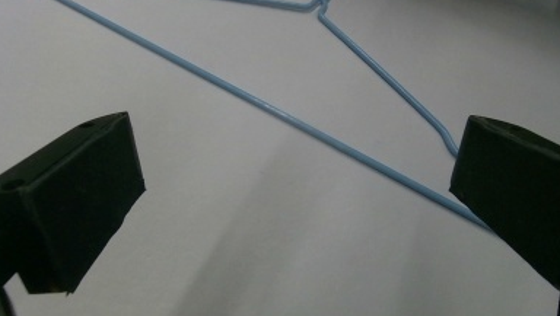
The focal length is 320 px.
Operator: Estimate depth: the spot at pixel 204,200.
Robot: 0.170 m
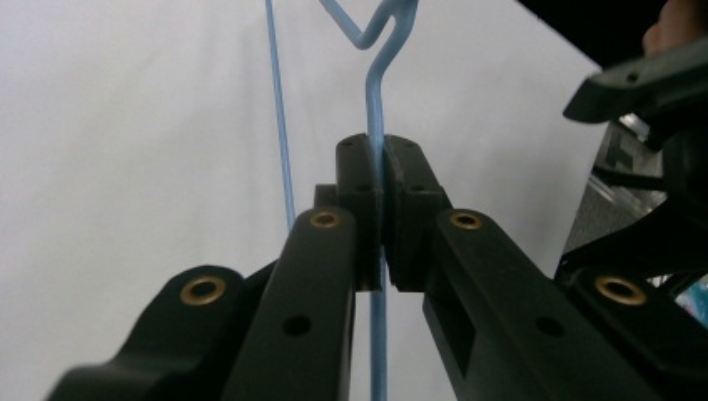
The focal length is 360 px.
Operator: Estimate depth: the spot at pixel 466,99.
Robot: 0.338 m
